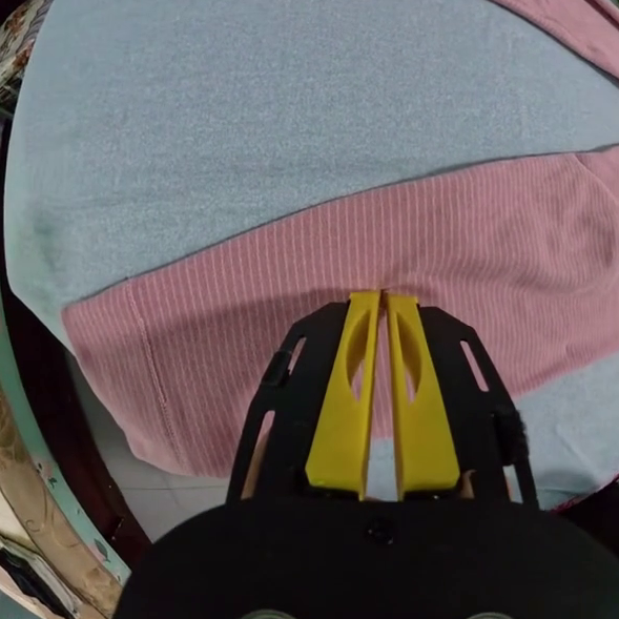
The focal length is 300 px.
distance camera to point (311, 200)	145 millimetres
point (513, 149) depth	143 millimetres
measured depth of point (167, 337)	146 millimetres
farther one between point (426, 436) and point (191, 187)	Point (191, 187)
range to point (211, 344)	148 millimetres
point (272, 218) camera depth	145 millimetres
dist point (191, 187) to point (311, 200)	63 millimetres
